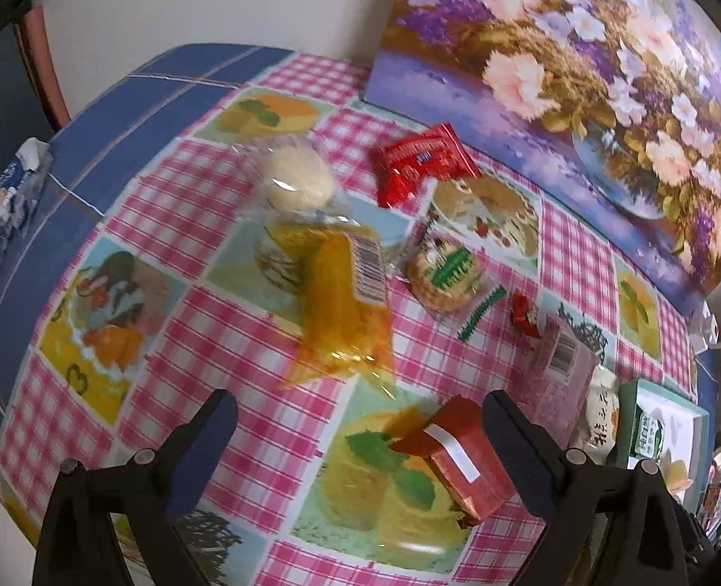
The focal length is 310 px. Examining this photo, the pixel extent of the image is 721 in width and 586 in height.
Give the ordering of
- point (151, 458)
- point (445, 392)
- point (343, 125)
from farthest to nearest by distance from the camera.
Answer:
point (343, 125) > point (445, 392) > point (151, 458)

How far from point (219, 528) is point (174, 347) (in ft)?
0.39

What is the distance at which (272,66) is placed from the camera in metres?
0.32

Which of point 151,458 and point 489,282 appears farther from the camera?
point 489,282

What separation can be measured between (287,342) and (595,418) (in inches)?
9.45

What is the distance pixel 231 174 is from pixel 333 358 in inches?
7.25

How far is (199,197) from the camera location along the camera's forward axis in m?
0.22

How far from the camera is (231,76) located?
0.31 meters

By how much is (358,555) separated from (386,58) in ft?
1.41

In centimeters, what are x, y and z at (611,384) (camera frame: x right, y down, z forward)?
(22.6, 7.9, 19.6)

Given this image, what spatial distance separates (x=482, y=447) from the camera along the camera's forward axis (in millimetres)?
147

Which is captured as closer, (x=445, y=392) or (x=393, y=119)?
(x=445, y=392)

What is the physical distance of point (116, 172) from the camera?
0.22 m

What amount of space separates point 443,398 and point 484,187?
0.676 ft

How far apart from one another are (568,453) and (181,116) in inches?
16.19

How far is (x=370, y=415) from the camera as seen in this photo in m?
0.17

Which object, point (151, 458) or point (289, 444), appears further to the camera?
point (289, 444)

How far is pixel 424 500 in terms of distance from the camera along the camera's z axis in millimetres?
153

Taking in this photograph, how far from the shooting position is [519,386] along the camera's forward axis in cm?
19.3

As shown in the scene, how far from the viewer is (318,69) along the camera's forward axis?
0.33 meters

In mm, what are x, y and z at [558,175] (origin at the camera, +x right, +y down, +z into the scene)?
(223, -135, 273)

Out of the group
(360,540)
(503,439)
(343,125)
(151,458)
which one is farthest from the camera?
(343,125)

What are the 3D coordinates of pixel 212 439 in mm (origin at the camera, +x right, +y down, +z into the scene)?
(-46, 45, 79)
